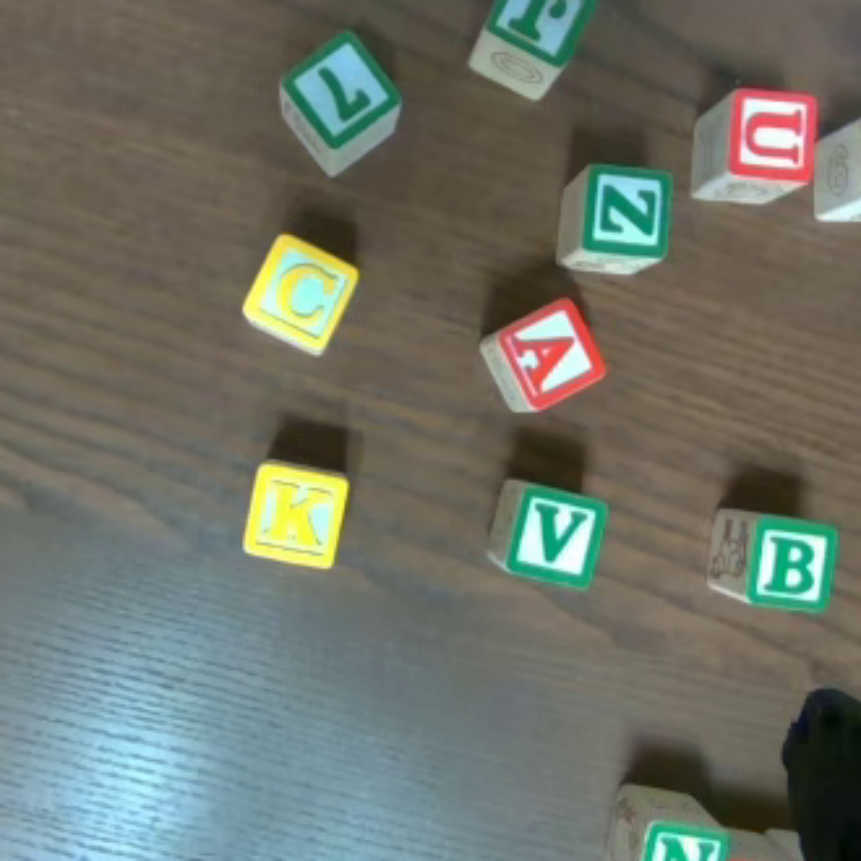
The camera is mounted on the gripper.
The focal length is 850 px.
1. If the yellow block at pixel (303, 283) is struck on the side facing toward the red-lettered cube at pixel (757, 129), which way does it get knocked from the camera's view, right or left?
Left.
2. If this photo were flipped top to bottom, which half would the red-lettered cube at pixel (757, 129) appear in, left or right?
Right.
